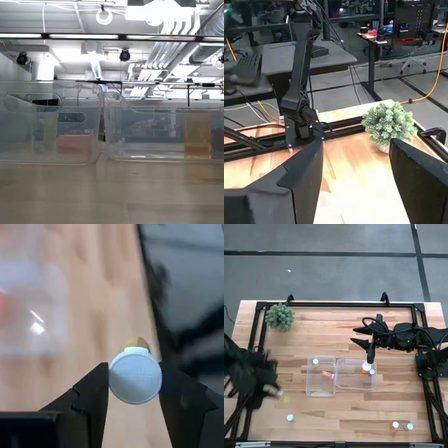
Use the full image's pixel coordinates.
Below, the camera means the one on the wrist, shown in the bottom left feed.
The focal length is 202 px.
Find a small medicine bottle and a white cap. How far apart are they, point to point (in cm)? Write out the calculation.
Small medicine bottle: pixel (134, 376), depth ≈ 9.2 cm
White cap: pixel (112, 379), depth ≈ 9.3 cm
Gap across the image ≈ 1.0 cm
Depth gap = 9.3 - 9.2 = 0.1 cm
Straight-line distance = √(gap across the image² + depth gap²) = √(1.0² + 0.1²) = 1.0 cm
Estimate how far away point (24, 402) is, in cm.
33.8
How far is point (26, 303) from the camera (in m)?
0.381
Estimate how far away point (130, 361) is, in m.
0.092
